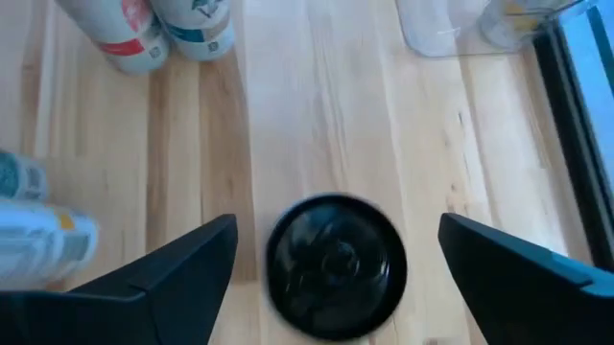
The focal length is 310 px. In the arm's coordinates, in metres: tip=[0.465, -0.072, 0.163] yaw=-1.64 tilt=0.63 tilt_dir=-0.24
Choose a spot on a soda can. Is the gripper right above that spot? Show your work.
Soda can: pixel (48, 233)
Where the gripper would land: (301, 243)
Offset right in the picture ~ -0.163 m
Offset up in the picture ~ 0.003 m
Picture right, in the arm's axes = (cos(yaw), sin(yaw)) = (cos(-1.64), sin(-1.64)) = (-0.069, -0.998)
Picture up, in the arm's axes = (-sin(yaw), cos(yaw)) = (0.998, -0.069)
Move = offset right * picture right + offset up * picture up = -0.163 * (-0.069, -0.998) + 0.003 * (0.998, -0.069) = (0.014, 0.162) m
Target = tip + move = (0.465, -0.072) + (0.014, 0.162) = (0.479, 0.090) m
Length of the move = sqrt(0.014**2 + 0.162**2) = 0.163 m
Lined up (within 0.02 m)? 0.163 >= 0.02, so no
